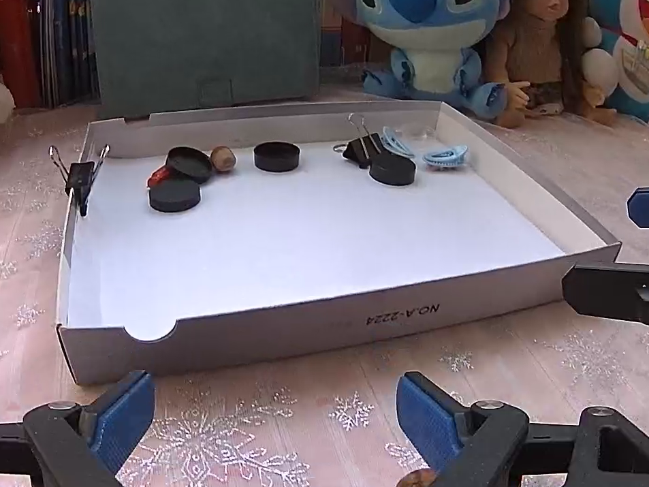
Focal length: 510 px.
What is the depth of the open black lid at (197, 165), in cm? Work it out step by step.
Real span ≈ 3.6 cm
Edge pixels: (168, 153), (214, 173)
Span in pixels = √((214 - 168)² + (173 - 153)²) = 50 px
Depth = focal length · real span / span in pixels = 510 · 3.6 / 50 = 36.7 cm
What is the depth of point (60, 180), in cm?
35.0
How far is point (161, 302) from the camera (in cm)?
25.1
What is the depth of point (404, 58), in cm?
50.1
